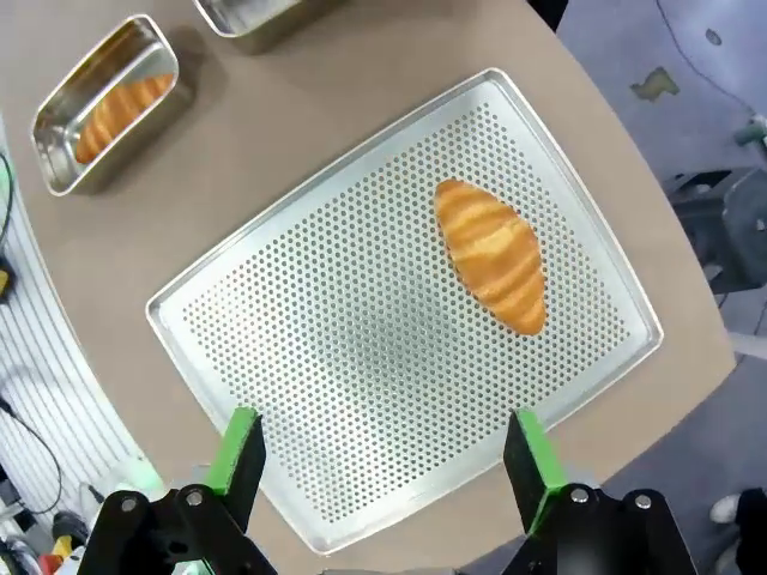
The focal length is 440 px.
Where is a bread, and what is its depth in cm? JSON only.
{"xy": [494, 248], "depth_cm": 32.1}
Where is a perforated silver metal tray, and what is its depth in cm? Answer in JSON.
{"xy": [328, 318], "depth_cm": 38.1}
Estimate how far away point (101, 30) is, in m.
0.379
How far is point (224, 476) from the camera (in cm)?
10.0
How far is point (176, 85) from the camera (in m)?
0.326
